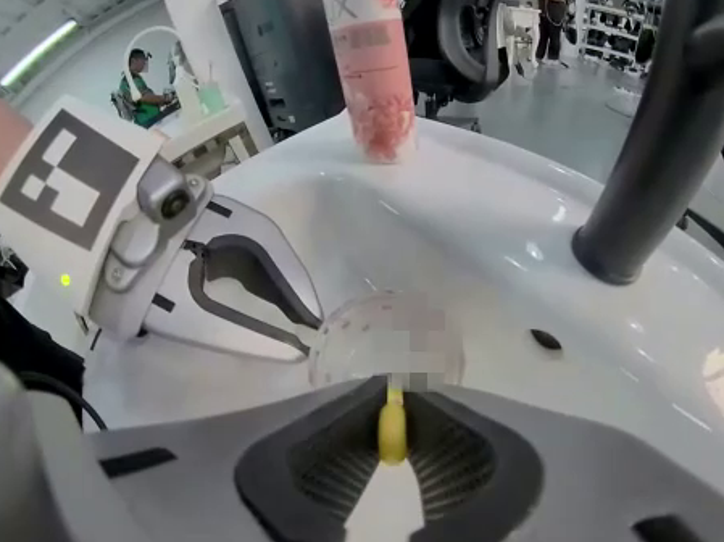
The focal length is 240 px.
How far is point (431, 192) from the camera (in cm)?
17.5
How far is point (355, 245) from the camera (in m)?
0.23
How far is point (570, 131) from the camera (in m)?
1.30
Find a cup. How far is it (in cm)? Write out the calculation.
Location: (353, 339)
Endpoints: (318, 338), (460, 338)
Size in pixels = 460 - 318 = 142 px
True size ≈ 9.5 cm
Distance = focal length * true size / size in pixels = 240 * 9.5 / 142 = 16.1 cm
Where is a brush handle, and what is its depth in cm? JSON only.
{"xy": [391, 428], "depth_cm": 9.0}
